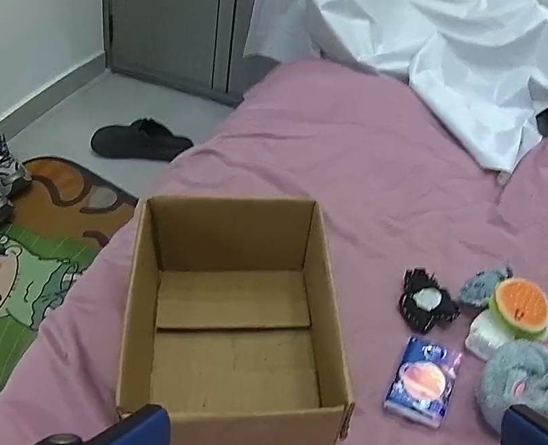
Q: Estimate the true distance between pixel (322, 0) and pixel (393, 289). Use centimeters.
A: 55.2
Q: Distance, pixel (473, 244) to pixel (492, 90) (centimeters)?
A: 43.7
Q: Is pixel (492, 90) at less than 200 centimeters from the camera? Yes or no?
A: yes
